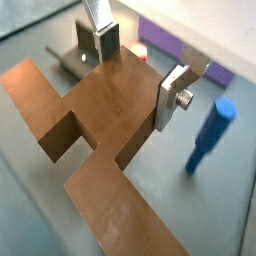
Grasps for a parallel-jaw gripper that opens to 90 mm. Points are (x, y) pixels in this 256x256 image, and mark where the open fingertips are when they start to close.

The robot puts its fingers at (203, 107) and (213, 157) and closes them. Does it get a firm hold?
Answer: Yes

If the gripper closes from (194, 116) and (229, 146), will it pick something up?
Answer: Yes

